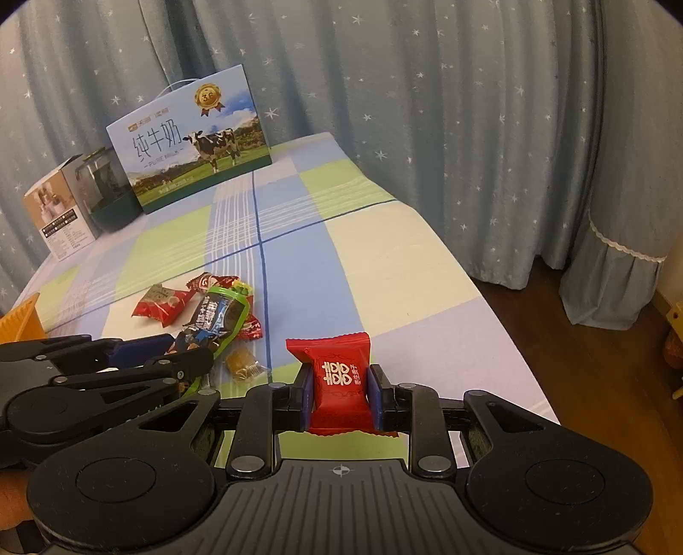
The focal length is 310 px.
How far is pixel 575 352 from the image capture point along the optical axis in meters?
0.945

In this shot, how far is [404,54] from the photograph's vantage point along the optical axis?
615mm

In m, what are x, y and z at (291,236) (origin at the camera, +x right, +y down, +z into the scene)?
(-0.055, -0.067, 0.355)

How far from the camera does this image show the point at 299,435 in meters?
0.190

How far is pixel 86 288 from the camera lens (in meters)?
0.390

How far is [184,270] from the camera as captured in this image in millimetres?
355

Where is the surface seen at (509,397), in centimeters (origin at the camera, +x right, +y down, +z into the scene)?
(10.8, 6.5, 17.7)

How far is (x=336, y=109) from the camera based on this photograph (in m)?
0.689

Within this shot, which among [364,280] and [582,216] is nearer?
[364,280]

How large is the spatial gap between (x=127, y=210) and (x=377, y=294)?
21.58 inches

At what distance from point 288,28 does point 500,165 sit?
2.451 ft

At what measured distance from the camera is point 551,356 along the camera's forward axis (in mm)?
965

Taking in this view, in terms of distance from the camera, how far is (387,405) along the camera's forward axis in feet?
0.320

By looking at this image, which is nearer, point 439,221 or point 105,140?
point 105,140

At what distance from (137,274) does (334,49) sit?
0.646 m

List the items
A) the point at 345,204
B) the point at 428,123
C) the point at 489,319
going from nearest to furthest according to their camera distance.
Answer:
the point at 489,319
the point at 345,204
the point at 428,123

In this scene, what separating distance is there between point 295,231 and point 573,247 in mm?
1297

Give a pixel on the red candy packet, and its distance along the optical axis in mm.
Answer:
(340, 380), 134 mm
